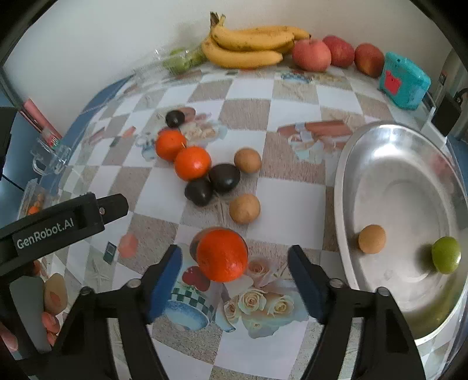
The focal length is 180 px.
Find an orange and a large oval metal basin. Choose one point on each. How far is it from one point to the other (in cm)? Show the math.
Orange: pixel (221, 255), depth ~ 11.7 cm
Large oval metal basin: pixel (345, 175), depth ~ 12.6 cm
Gap in the image plane ~ 11.6 cm
Depth gap = 12.6 - 11.7 = 0.9 cm
Distance = sqrt(gap in the image plane**2 + depth gap**2) = sqrt(11.6**2 + 0.9**2) = 11.6 cm
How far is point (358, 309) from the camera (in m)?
0.052
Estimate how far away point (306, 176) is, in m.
0.164
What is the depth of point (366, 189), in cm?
14.2
